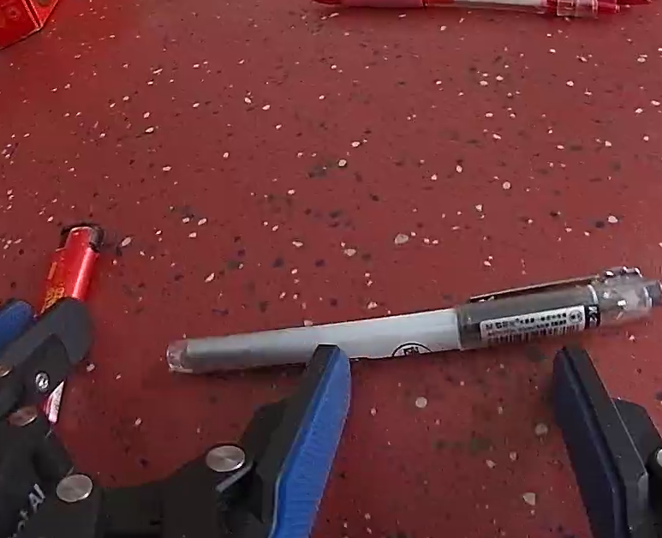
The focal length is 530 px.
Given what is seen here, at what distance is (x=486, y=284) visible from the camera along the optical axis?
0.448 feet

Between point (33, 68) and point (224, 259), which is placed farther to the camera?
point (33, 68)

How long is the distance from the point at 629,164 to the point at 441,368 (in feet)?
0.293

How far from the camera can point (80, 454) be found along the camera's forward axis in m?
0.138

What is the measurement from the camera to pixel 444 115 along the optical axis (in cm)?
17.4

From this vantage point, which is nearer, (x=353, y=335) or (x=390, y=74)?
(x=353, y=335)

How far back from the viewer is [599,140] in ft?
0.500

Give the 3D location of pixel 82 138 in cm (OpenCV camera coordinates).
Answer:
(-11.6, -5.5, 21.8)

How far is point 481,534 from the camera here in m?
0.105

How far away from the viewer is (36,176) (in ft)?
0.699

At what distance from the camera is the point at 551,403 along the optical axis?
11.6 centimetres

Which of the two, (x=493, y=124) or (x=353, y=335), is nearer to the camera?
(x=353, y=335)

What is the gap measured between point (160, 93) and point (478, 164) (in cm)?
14.6

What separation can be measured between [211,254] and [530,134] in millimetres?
110

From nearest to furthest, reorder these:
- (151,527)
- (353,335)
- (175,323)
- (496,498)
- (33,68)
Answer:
(151,527) → (496,498) → (353,335) → (175,323) → (33,68)

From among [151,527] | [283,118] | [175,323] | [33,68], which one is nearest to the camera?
[151,527]

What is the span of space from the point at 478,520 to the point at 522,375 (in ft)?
0.123

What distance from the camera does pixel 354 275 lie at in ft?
0.486

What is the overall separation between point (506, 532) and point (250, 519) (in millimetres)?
61

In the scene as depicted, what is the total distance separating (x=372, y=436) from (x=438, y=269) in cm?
4.9

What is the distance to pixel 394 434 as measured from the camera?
122 millimetres

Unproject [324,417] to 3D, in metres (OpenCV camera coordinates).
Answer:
(-0.002, 0.029, 0.102)

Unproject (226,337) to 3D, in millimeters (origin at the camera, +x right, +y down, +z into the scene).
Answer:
(-29, 19, 140)
